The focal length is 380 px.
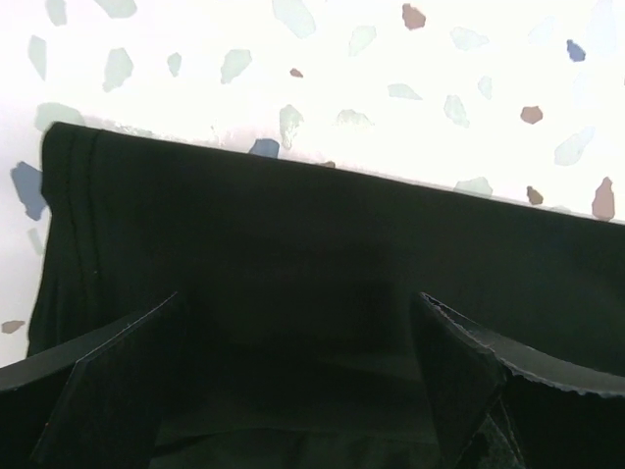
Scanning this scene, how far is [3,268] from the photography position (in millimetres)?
150

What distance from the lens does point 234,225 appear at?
15.4cm

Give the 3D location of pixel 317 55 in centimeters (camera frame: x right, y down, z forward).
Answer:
(0.2, -7.0, 15.0)

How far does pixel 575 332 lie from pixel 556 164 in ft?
0.263

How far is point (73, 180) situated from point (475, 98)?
0.539 ft

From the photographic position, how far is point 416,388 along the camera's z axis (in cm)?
17.2

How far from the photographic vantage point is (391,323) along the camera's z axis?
0.551 feet

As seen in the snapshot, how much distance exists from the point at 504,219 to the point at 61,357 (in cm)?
16.7

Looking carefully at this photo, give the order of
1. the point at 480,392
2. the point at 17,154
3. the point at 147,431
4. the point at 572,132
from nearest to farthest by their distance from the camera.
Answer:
the point at 480,392
the point at 147,431
the point at 17,154
the point at 572,132

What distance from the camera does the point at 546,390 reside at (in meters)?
0.062

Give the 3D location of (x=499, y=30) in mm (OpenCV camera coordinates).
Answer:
(78, -84, 156)

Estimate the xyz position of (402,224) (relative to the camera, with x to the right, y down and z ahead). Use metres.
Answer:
(0.039, -0.004, 0.164)

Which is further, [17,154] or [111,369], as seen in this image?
[17,154]

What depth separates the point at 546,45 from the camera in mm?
159

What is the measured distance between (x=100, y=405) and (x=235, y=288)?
74mm

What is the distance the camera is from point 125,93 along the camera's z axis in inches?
5.71

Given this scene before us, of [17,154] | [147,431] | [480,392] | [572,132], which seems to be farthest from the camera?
[572,132]

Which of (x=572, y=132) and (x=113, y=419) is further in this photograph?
(x=572, y=132)

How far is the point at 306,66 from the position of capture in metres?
0.150

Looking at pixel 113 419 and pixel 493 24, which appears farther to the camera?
pixel 493 24

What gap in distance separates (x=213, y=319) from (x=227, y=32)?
113 millimetres

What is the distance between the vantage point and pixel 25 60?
0.140m

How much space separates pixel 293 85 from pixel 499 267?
0.119 meters
